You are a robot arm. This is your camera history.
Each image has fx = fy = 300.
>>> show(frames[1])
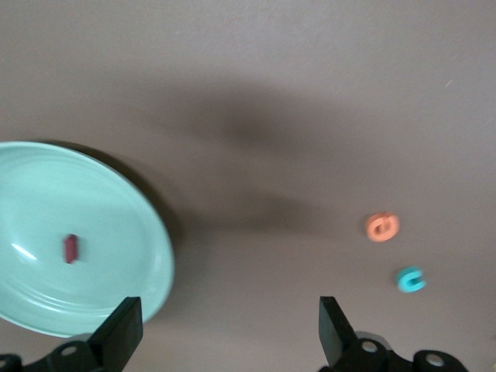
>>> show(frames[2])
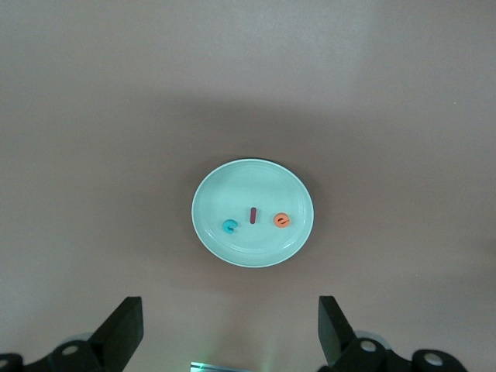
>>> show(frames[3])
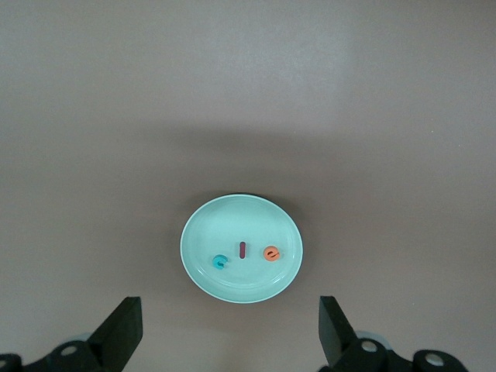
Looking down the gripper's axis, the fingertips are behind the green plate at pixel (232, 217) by 32.3 cm.
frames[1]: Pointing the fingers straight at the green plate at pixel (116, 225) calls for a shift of 10.8 cm to the left and 2.2 cm up.
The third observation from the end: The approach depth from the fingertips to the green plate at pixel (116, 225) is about 10.2 cm.
